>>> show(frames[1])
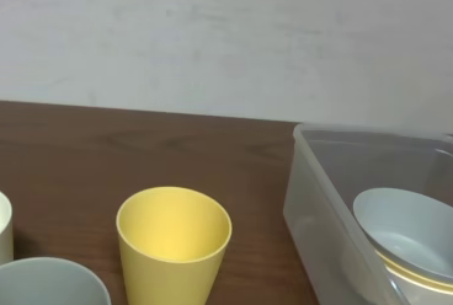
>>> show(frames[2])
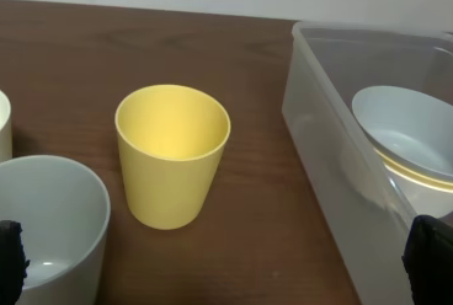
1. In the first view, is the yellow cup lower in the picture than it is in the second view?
yes
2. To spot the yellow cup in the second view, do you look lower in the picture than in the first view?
no
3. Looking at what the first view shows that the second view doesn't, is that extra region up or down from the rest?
up
